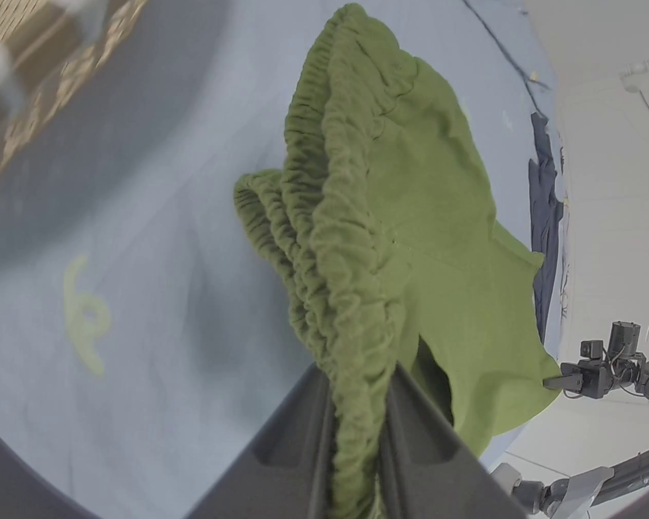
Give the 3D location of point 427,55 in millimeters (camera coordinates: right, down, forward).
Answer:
(114, -232, 235)

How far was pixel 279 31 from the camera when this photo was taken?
0.447 ft

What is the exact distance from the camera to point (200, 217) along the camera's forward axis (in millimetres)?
124

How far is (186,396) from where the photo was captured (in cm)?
12.2

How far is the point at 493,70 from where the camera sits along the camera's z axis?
0.371 meters

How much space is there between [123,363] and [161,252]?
5.6 centimetres

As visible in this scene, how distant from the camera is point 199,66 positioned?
0.374 feet

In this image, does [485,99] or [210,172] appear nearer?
[210,172]

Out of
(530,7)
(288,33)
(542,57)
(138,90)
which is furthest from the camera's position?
(530,7)

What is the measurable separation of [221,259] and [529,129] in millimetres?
758

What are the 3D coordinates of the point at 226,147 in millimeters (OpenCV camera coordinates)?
(-52, -57, 128)

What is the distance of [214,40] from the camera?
11.5cm

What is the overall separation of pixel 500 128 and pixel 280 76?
41.6 cm

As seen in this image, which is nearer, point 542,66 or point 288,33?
point 288,33

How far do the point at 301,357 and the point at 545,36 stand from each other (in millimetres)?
2013

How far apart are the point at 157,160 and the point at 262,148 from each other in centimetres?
5.6

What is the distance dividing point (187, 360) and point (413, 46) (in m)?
0.336

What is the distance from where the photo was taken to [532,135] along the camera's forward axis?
52.2 cm

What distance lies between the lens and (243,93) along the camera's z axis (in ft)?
0.424

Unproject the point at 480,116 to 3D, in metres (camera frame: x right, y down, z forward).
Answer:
(0.228, -0.207, 0.314)

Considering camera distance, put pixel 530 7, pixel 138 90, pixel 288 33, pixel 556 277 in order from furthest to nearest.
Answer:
1. pixel 530 7
2. pixel 556 277
3. pixel 288 33
4. pixel 138 90

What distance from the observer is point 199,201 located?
12.3 cm

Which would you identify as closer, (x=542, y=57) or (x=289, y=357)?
(x=289, y=357)
